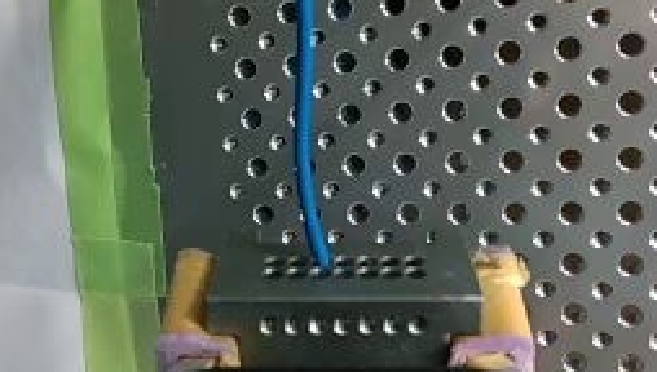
(1) Depth of the connector at 342,293 from the viewer?
Solution: 11.2 centimeters
(2) Please tell me the depth of pixel 503,339 as seen from the camera.
Solution: 11.0 centimeters
(3) Does pixel 593,138 lie beyond 50 centimeters of the camera?
Solution: no
(4) Let me check the distance from pixel 622,269 to the connector at 342,293.
Solution: 20.6 centimeters
(5) camera to the table at 624,94 distance pls
Solution: 27.1 centimeters
(6) Please report the distance between the lens and pixel 203,236.
Solution: 32.8 centimeters
(7) The table at 624,94 and pixel 1,259: distance?
Solution: 27.9 centimeters
